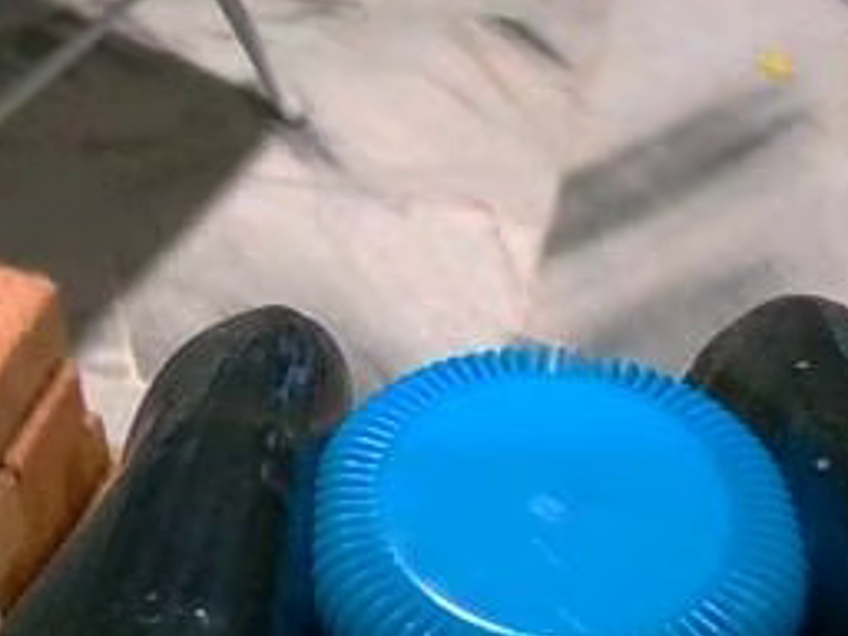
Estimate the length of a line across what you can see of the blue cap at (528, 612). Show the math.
Actual span: about 2.6 cm
Endpoints: (319, 612), (799, 612)
Apparent span = 799 - 319 = 480 px
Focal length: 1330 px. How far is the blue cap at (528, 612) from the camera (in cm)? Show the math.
Depth = focal length * actual span / apparent span = 1330 * 2.6 / 480 = 7.2 cm
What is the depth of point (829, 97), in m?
1.35
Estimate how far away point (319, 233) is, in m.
1.18
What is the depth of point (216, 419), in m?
0.08
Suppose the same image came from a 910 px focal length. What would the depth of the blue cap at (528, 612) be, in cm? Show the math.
Depth = focal length * actual span / apparent span = 910 * 2.6 / 480 = 4.9 cm
